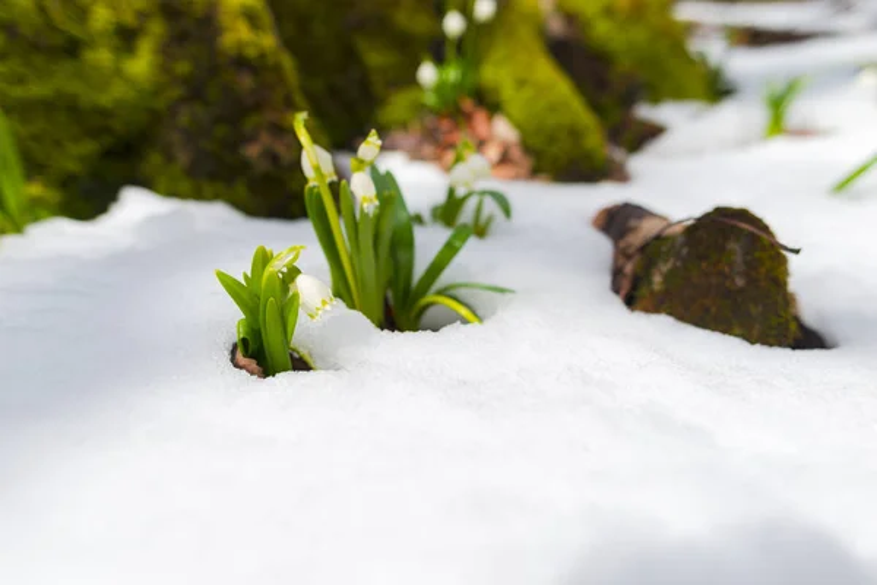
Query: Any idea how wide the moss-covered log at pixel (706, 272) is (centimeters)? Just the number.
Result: 8.3
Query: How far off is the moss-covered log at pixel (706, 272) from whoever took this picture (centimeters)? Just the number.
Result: 48.4
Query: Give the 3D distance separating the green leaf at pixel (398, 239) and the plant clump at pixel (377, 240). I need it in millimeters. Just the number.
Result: 19
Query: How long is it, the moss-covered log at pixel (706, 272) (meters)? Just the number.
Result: 0.174
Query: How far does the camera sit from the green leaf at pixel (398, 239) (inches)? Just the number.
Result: 18.7
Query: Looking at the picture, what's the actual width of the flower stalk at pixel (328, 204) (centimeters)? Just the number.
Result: 0.5
